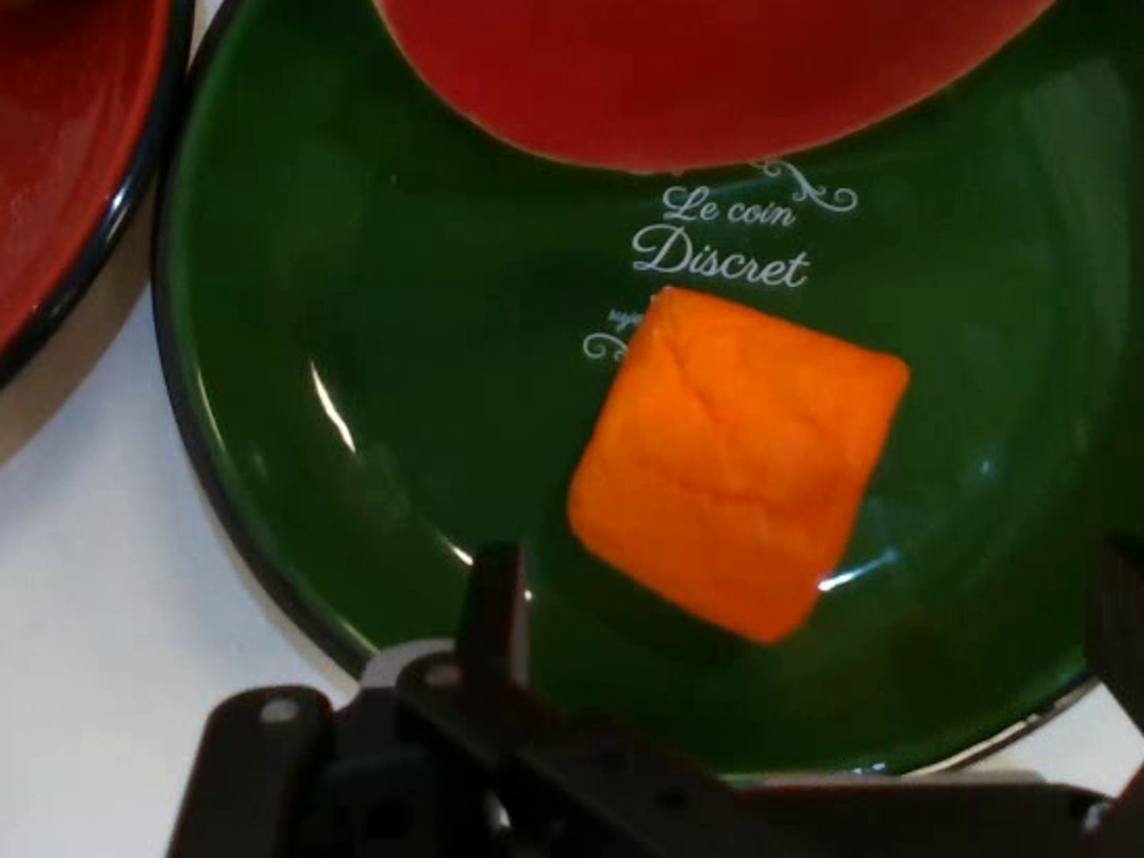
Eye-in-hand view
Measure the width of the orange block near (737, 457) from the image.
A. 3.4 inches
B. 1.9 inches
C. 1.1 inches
B
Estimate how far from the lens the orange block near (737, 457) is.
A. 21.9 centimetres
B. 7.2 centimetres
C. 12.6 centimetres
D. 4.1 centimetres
A
